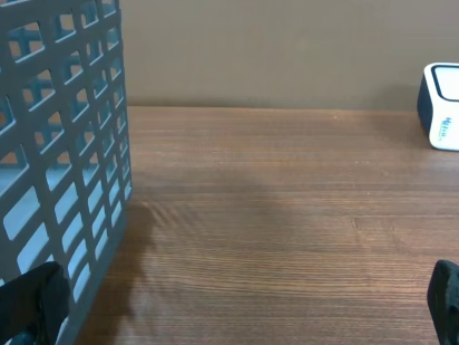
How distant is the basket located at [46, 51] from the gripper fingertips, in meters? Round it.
Around 0.15 m, I'd say.

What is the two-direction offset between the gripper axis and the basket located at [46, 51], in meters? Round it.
Move 0.10 m to the left and 0.04 m up.

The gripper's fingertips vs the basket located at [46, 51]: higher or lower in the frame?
The gripper's fingertips are lower in the frame.

